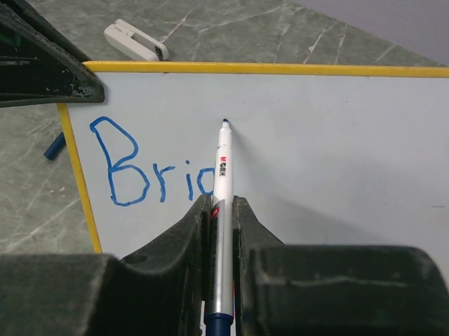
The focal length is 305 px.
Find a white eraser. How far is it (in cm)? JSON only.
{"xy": [136, 39], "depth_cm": 47.9}
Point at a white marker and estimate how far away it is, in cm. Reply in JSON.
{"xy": [222, 165], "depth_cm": 16.3}
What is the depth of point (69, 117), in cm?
20.1
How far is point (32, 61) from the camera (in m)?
0.171
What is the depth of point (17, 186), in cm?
39.9
